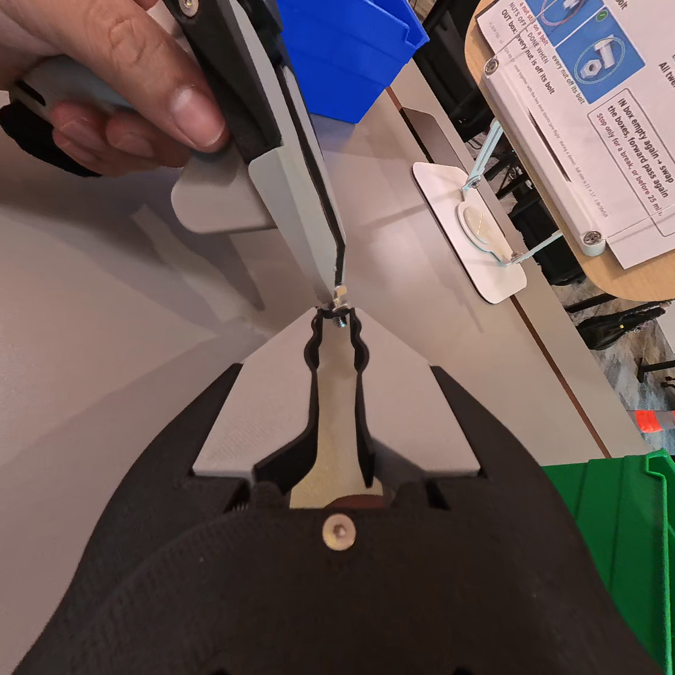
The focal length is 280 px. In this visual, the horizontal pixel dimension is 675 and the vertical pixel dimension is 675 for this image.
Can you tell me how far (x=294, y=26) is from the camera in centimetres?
22.0

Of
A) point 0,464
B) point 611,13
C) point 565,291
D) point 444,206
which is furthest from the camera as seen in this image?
point 565,291

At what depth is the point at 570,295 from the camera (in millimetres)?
2926

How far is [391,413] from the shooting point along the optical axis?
0.255 feet

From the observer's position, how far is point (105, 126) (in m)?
0.115

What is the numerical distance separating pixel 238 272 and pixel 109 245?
0.072m

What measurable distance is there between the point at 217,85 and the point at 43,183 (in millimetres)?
144

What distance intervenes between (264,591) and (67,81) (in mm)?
179

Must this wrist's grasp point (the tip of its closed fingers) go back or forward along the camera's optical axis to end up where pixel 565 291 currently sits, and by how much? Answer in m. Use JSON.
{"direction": "forward", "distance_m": 2.786}

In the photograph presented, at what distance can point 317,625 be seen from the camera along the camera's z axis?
0.131 ft

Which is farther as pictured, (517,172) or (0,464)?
(517,172)

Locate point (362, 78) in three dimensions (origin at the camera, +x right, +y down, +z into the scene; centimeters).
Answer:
(2.6, -26.6, 29.0)

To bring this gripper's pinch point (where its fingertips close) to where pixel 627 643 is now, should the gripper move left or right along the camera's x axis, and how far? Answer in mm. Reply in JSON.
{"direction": "right", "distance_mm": 43}

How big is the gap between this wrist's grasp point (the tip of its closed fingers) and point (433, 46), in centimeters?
222.4

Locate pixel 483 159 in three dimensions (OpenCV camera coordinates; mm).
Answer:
(201, -245, 389)

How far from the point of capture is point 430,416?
0.251 feet

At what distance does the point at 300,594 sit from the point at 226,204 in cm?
12.4

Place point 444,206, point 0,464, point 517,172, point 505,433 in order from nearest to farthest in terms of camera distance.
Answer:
point 505,433 < point 0,464 < point 444,206 < point 517,172

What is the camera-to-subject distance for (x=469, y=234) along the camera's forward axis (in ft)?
1.306

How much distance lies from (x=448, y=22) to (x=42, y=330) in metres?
2.290

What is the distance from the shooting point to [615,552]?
18.2cm

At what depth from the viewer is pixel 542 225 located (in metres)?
1.560

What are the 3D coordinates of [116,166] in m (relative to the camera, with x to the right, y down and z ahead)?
(-0.104, -0.081, 0.134)

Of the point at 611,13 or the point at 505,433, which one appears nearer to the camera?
the point at 505,433

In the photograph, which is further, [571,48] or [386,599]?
[571,48]

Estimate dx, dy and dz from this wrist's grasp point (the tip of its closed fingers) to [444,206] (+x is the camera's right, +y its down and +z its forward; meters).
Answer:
(0.151, -0.169, 0.245)

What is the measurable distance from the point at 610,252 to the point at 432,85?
2.027 m
